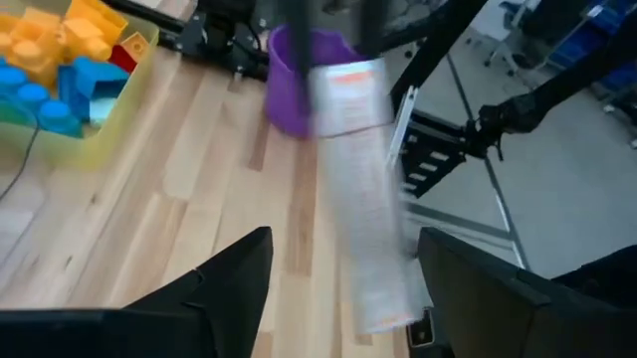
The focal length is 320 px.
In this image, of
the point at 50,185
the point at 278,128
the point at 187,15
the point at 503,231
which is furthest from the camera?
the point at 503,231

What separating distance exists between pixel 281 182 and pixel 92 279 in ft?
0.87

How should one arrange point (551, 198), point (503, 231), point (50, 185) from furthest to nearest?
1. point (551, 198)
2. point (503, 231)
3. point (50, 185)

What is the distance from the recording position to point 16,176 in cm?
36.2

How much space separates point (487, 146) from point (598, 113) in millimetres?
4958

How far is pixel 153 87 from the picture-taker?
51.3 cm

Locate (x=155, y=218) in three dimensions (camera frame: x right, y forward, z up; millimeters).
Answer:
(-203, 397, -44)

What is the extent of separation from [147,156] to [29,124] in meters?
0.12

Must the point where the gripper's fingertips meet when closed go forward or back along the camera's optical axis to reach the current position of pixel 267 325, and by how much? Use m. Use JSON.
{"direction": "forward", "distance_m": 0.267}

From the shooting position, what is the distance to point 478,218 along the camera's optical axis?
2046 mm

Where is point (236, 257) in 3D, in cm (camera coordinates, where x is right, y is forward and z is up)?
(-2.0, 7.7, -1.8)

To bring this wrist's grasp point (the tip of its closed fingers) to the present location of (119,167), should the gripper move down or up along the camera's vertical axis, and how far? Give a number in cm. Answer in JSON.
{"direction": "up", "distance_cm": 3.8}

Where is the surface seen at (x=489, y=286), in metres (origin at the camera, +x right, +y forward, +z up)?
(0.036, 0.069, -0.022)

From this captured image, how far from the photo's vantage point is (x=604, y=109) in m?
4.39

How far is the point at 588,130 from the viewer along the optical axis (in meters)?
3.77

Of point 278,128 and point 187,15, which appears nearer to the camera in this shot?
point 278,128

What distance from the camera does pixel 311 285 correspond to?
16.75 inches

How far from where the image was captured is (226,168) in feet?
1.57

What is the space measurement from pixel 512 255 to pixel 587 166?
1.99 meters

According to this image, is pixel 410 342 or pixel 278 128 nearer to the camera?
pixel 410 342

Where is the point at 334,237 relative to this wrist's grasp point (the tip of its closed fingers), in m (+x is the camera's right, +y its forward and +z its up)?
(0.012, 0.374, -0.063)

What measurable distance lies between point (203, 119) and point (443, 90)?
2.71 metres

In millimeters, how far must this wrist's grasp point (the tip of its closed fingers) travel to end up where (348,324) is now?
348

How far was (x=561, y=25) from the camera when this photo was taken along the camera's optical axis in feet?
11.38

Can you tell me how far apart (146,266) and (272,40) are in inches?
13.68

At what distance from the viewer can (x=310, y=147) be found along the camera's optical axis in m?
0.57

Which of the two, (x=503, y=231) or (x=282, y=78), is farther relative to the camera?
(x=503, y=231)
